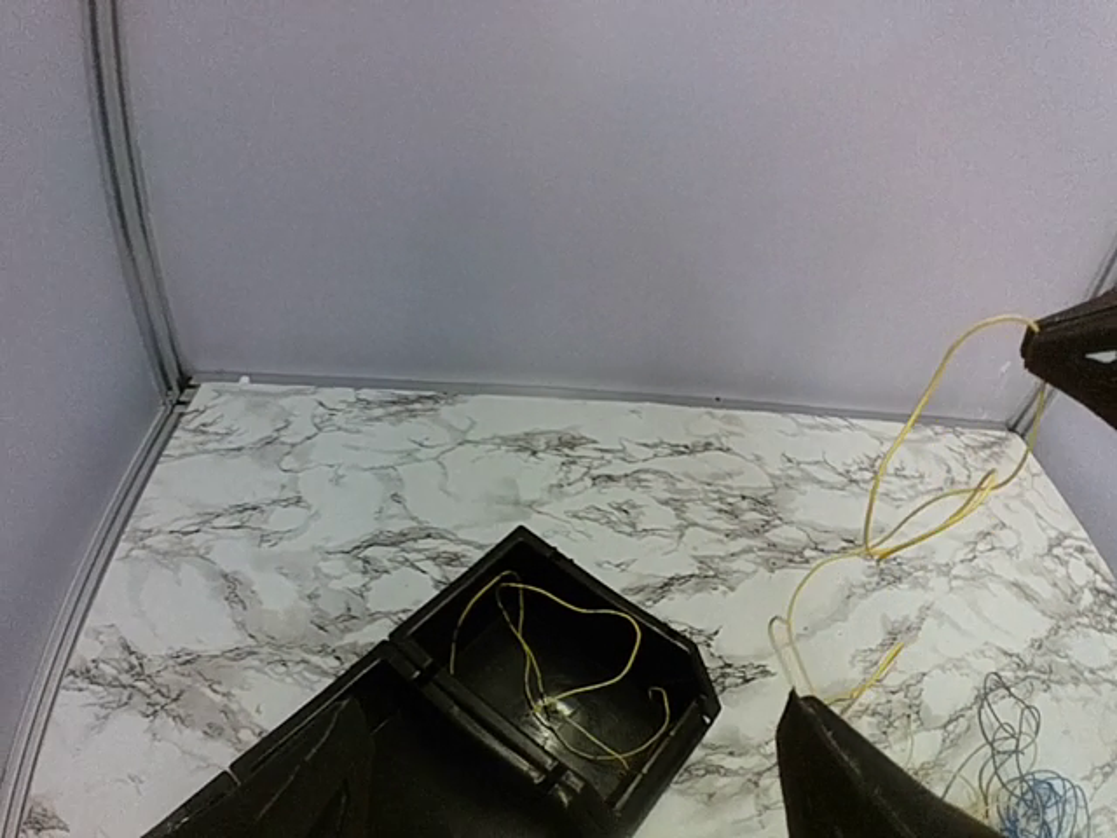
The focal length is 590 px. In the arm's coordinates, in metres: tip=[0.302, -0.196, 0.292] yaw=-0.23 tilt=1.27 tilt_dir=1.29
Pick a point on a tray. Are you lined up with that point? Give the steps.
Tray: at (690, 673)
Spot straight below the gripper: below the picture
Offset right in the picture ≈ 0.108 m
Offset up in the picture ≈ 0.120 m
Picture right, in the arm's axes = (cos(yaw), sin(yaw)) = (cos(-0.23), sin(-0.23)) = (0.974, -0.228)
Picture up, in the arm's axes = (-sin(yaw), cos(yaw)) = (0.228, 0.974)
Move = offset right × picture right + offset up × picture up = 0.108 × (0.974, -0.228) + 0.120 × (0.228, 0.974) = (0.133, 0.092) m
New position = tip + move = (0.302, -0.196) + (0.133, 0.092) = (0.435, -0.104) m
Length of the move = √(0.133² + 0.092²) = 0.162 m
Lined up (within 0.02 m)? 0.162 ≥ 0.02, so no
